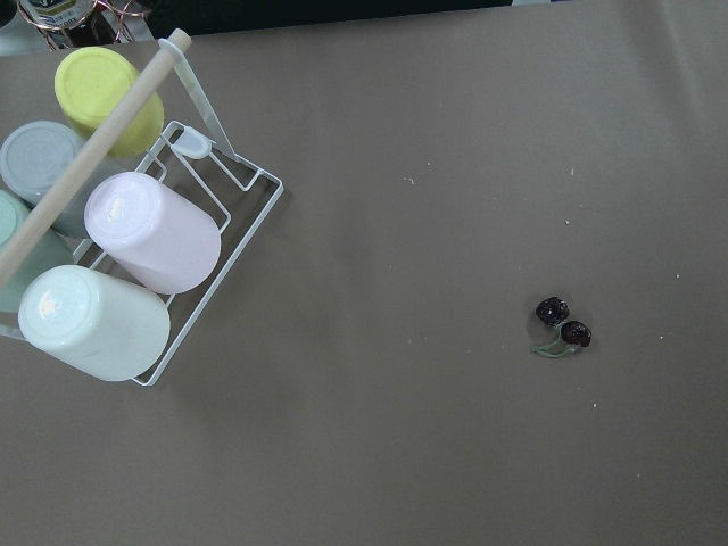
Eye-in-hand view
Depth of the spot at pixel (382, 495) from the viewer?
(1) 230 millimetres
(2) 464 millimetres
(2) 464 millimetres
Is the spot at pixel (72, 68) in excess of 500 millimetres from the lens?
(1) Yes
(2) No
(2) No
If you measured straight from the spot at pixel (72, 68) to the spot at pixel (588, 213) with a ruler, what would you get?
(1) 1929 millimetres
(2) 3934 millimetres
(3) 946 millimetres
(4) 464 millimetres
(4) 464 millimetres
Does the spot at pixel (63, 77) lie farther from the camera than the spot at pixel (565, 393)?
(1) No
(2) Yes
(1) No
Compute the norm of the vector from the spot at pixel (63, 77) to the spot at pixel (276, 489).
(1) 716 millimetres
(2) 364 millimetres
(2) 364 millimetres
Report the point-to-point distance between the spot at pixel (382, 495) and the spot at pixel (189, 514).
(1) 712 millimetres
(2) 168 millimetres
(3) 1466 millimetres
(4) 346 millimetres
(2) 168 millimetres
